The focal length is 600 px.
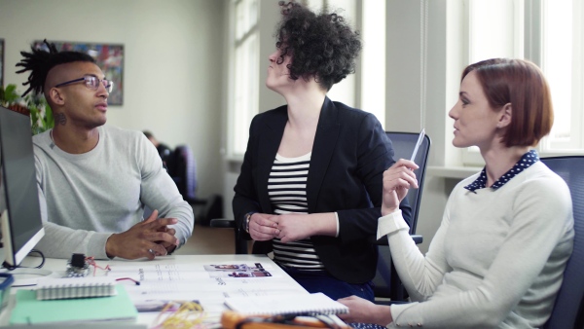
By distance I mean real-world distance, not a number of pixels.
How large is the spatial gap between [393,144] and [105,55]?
23.6ft

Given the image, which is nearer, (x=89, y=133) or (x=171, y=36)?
(x=89, y=133)

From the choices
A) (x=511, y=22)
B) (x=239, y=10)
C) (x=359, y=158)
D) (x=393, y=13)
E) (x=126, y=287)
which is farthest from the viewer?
(x=239, y=10)

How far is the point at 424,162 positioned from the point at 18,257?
129cm

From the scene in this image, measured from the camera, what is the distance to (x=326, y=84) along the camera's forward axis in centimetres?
206

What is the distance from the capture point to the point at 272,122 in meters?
2.06

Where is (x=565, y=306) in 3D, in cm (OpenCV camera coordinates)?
(54, 28, 118)

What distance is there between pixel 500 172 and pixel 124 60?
7.89 meters

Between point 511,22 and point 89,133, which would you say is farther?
point 511,22

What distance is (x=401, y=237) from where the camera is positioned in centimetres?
158

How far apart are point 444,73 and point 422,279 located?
1516 millimetres

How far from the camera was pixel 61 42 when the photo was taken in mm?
8445

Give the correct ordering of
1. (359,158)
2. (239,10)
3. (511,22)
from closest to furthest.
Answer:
(359,158)
(511,22)
(239,10)

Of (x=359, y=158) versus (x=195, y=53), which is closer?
(x=359, y=158)

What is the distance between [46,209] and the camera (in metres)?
1.91

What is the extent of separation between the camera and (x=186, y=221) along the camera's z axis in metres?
1.94

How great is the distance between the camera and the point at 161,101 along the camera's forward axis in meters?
8.70

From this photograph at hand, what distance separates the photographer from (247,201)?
2.08 metres

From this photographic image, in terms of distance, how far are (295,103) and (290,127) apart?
9cm

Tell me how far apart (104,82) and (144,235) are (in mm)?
748

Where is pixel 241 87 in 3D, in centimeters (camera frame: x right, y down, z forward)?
(-68, -105, 815)

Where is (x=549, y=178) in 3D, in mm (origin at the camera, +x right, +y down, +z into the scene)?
(522, 29, 1220)

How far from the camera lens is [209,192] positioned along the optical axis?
9.03 metres
